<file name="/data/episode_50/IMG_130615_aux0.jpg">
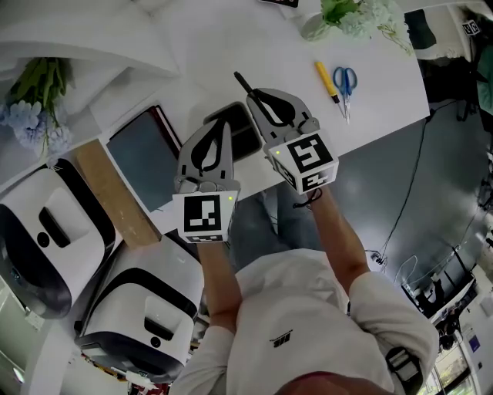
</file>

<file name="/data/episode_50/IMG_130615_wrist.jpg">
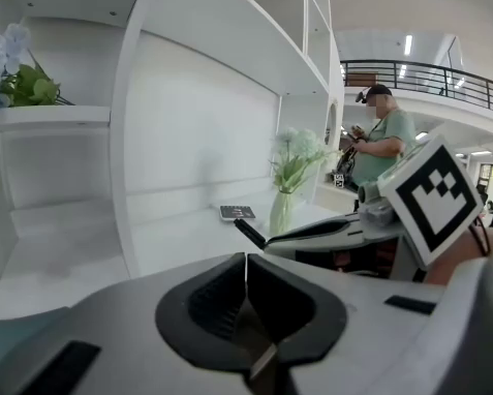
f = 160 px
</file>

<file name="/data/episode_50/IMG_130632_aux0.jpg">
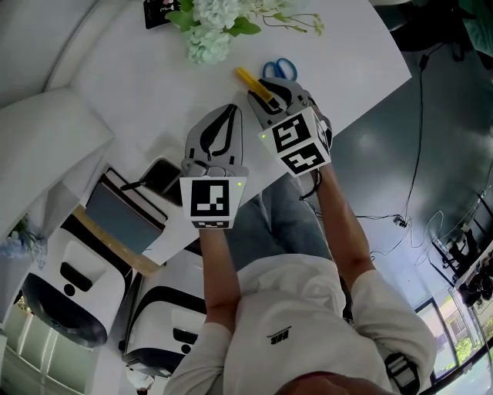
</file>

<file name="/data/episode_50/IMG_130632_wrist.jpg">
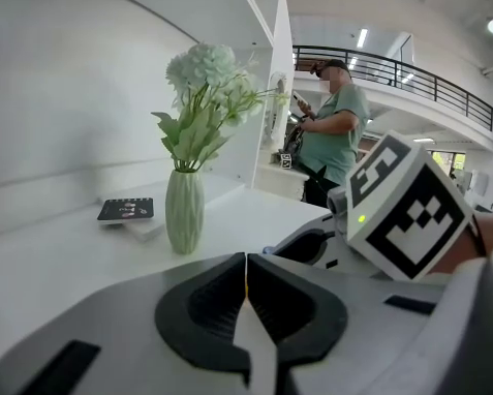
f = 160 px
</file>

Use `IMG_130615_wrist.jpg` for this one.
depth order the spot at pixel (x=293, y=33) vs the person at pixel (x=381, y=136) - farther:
person at pixel (x=381, y=136)
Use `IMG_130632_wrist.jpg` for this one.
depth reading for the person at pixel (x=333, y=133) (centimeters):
82
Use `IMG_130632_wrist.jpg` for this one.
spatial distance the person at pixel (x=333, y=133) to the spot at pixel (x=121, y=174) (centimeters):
103
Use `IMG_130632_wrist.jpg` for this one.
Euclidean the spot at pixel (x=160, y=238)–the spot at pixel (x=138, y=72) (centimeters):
41
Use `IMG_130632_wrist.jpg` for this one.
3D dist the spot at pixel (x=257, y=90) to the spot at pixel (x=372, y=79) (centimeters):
513
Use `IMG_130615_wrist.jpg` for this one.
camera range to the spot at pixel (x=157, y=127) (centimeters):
35
